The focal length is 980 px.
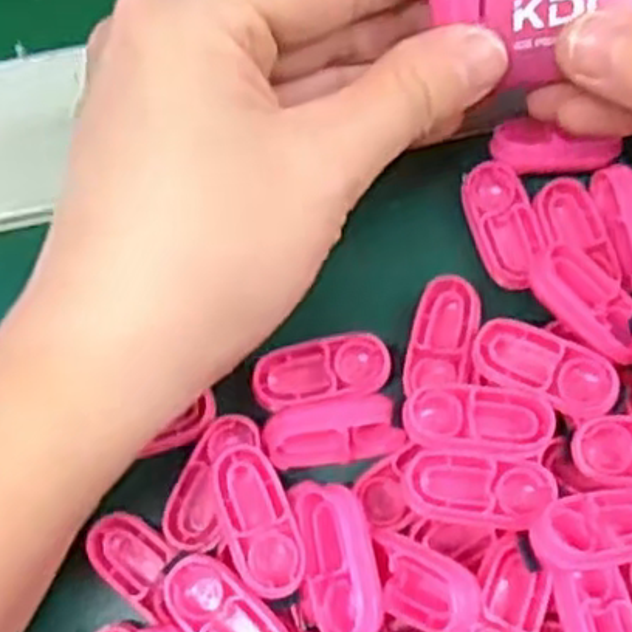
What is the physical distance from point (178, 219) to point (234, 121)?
0.02 meters

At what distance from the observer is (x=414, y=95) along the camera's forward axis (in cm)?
20.4

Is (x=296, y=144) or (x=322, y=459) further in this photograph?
(x=322, y=459)

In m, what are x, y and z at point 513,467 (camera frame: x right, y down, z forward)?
(0.045, 0.034, 0.224)

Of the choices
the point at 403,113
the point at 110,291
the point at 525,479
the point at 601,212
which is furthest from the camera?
the point at 601,212

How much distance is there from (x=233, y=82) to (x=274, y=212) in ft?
0.09

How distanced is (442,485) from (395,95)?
0.09 m

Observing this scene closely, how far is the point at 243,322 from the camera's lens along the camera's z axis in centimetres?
19.0

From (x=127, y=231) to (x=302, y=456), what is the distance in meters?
0.08

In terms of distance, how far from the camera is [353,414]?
0.790 feet

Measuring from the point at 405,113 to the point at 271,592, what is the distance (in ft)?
0.35

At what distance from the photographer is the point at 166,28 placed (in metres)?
0.19

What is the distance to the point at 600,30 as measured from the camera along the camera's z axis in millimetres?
207

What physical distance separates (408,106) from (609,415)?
8.6 cm

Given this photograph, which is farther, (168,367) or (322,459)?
(322,459)

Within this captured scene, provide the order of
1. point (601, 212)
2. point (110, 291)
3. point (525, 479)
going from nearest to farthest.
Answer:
point (110, 291), point (525, 479), point (601, 212)

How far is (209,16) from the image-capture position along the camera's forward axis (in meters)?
0.19

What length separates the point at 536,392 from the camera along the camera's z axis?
0.23 metres

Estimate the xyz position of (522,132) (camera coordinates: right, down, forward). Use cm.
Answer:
(5.4, -4.8, 25.4)

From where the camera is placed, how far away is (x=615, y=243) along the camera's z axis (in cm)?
24.9

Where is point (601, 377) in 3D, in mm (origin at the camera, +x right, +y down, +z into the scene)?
(66, 14, 230)

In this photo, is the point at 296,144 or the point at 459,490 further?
the point at 459,490

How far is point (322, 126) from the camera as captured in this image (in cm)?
19.6
